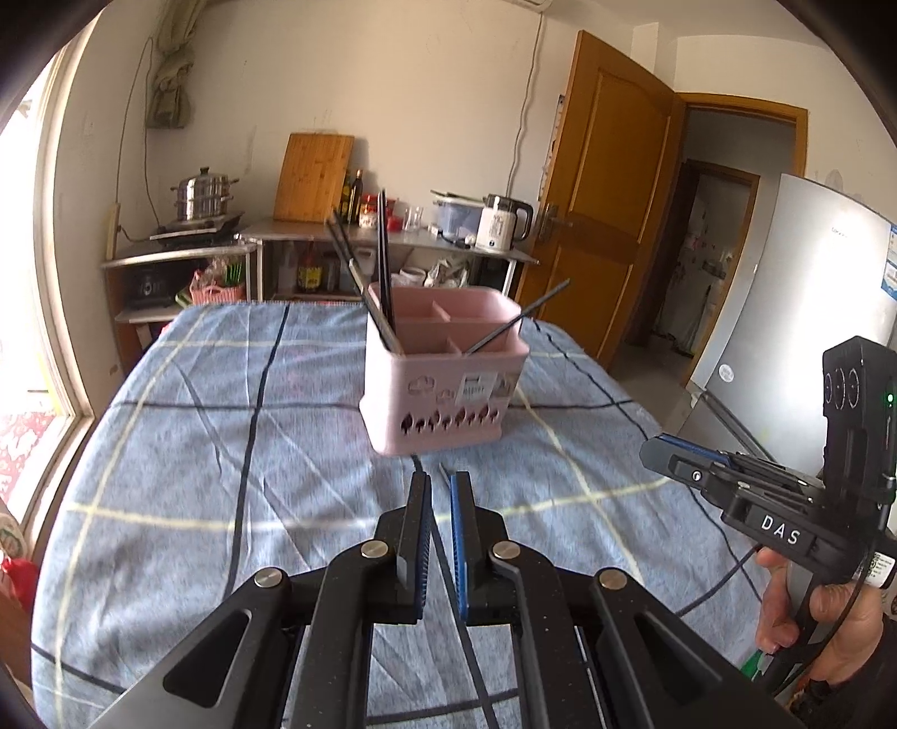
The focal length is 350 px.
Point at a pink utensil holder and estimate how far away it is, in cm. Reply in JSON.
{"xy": [434, 398], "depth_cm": 31.7}
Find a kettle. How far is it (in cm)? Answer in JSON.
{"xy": [499, 213], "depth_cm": 120.5}
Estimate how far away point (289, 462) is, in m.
0.29
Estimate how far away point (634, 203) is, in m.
1.37
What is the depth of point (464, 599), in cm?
7.0
